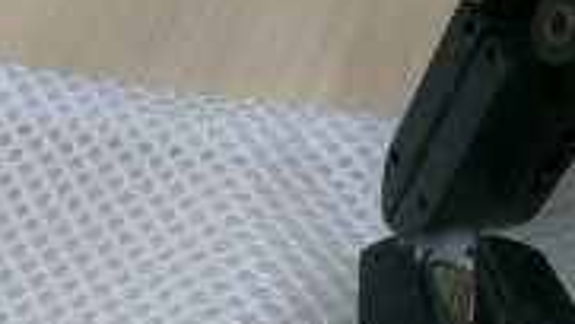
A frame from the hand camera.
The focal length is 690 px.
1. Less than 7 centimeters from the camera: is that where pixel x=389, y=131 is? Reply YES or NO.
NO
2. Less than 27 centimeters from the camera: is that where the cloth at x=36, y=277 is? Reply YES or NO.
YES
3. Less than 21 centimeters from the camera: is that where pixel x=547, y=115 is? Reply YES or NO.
YES
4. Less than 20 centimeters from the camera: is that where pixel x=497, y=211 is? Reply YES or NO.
YES
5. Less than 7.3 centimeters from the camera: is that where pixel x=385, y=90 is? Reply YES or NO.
NO
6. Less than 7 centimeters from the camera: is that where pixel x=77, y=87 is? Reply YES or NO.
NO
